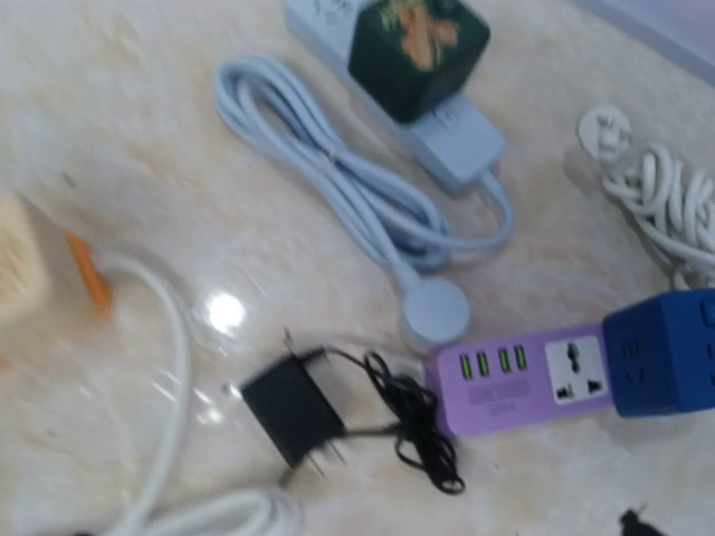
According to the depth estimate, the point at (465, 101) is 0.338 m from the camera.
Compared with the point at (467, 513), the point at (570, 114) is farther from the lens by 0.078 m.
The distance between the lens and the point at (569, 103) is 0.383 m.
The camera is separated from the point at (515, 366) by 0.295 m.
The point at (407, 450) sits 0.307 m from the camera.
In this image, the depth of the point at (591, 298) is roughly 0.345 m.
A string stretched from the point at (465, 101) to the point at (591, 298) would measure 0.147 m.
